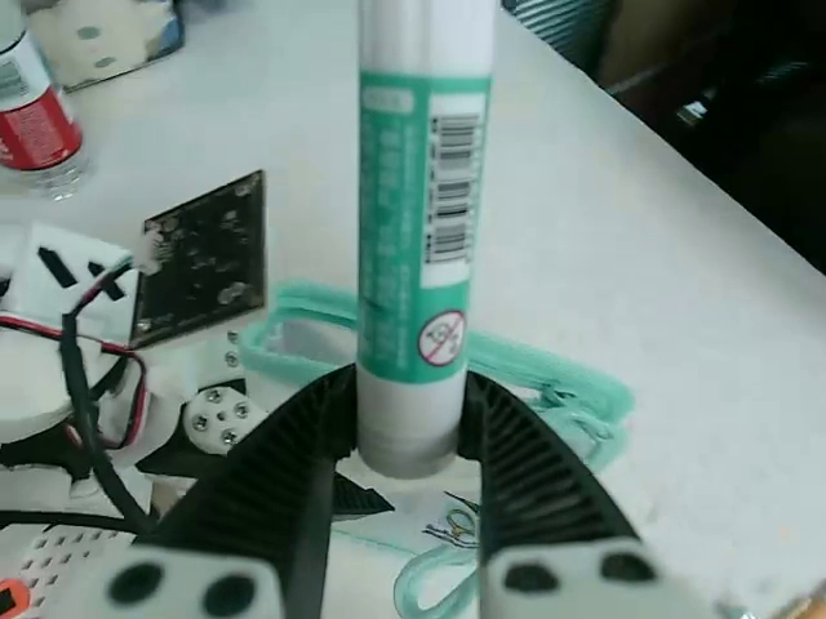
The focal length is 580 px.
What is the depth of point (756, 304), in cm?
47.1
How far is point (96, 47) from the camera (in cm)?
44.1
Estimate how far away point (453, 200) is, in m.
0.098
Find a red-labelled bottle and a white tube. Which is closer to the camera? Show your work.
Red-labelled bottle: at (41, 138), depth ~ 37.6 cm
White tube: at (426, 48), depth ~ 8.7 cm
Comparison: 8.7 < 37.6
Closer to the camera: white tube
